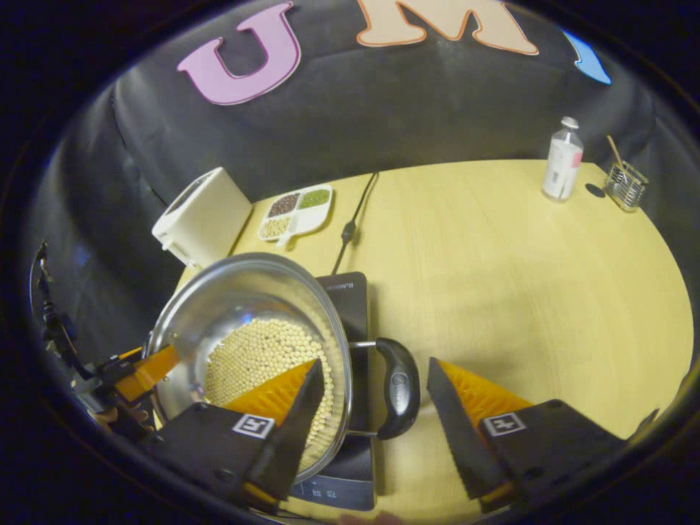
In this image, the depth of the cooktop at (347, 292) is roughly 263mm.
The range from the camera to the wooden table at (529, 292) is 237mm.
From the look of it, the pot at (230, 292) is 250mm from the camera.
The distance between the camera and pixel (198, 223) comes out to 387mm.
Relative to the camera, the beans at (252, 353) sit at a depth of 238mm.
